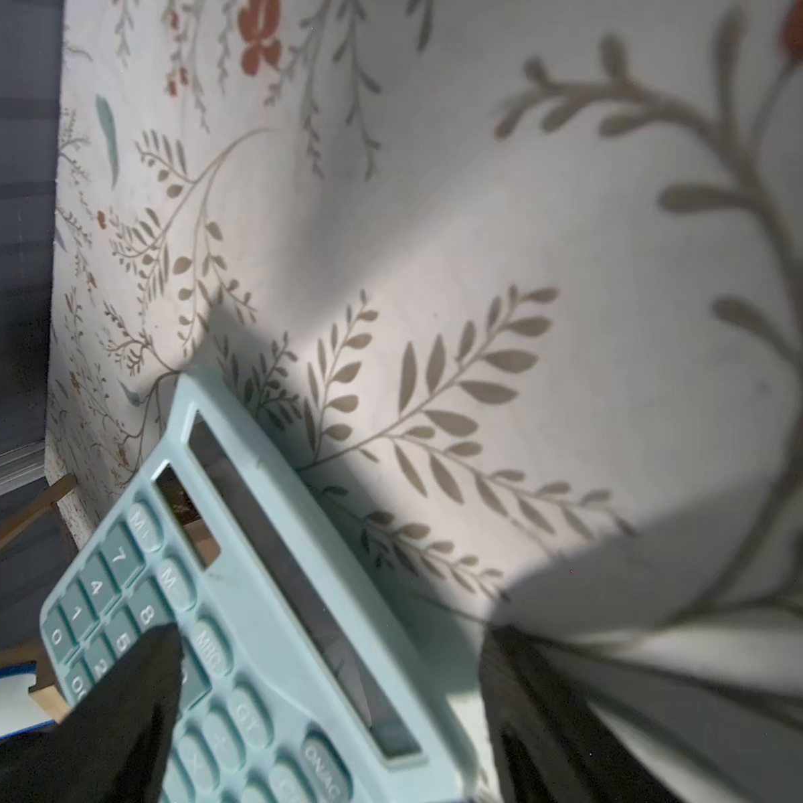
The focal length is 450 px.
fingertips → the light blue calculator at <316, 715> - 4.6 cm
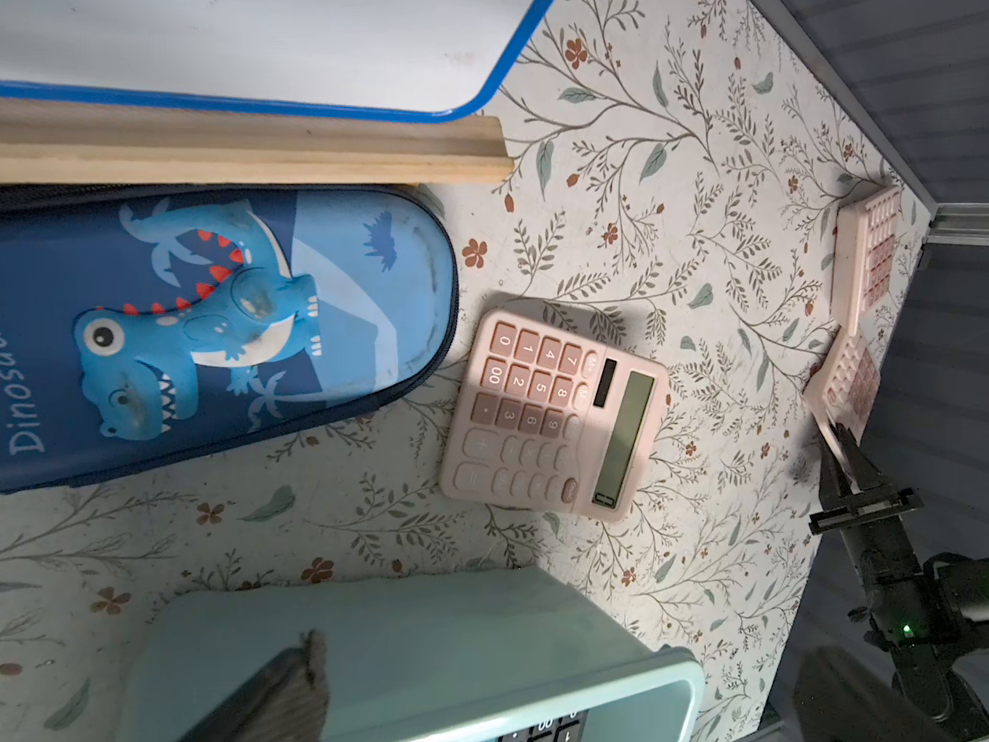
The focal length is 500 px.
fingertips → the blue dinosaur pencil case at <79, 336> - 21.1 cm
